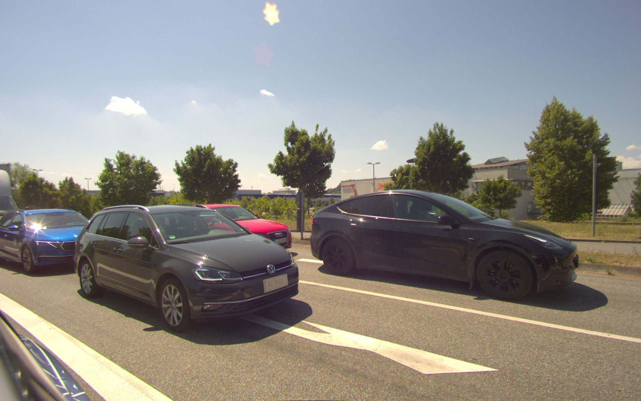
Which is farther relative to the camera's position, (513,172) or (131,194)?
(513,172)

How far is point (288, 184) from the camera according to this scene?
2930cm

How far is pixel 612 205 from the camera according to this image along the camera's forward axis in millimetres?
39733

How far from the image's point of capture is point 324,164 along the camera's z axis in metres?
29.2

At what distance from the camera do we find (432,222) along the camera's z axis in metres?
5.44

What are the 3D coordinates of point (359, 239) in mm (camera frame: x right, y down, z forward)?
(813, 726, 6152)

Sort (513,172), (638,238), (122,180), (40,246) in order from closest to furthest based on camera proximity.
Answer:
1. (40,246)
2. (638,238)
3. (122,180)
4. (513,172)

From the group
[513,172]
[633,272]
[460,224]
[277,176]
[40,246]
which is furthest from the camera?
[513,172]

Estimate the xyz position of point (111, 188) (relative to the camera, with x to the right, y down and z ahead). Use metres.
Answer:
(-23.98, -1.21, 39.17)

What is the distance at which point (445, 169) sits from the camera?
28.3 metres

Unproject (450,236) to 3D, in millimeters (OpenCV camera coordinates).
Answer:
(2112, 559, 5221)

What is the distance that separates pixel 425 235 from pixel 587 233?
1288 cm

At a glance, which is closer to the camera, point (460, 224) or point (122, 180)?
point (460, 224)

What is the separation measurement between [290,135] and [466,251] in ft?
80.9

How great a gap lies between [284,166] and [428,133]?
43.4ft

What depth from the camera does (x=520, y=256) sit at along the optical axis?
4.68m

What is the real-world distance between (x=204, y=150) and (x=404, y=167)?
22728 millimetres

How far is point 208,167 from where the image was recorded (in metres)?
35.9

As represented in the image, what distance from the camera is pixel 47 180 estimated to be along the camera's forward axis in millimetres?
42695

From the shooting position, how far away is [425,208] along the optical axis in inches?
269

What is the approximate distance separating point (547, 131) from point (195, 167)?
32221 mm

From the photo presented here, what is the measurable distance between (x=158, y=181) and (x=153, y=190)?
1681 millimetres

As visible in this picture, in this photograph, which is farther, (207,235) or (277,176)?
(277,176)
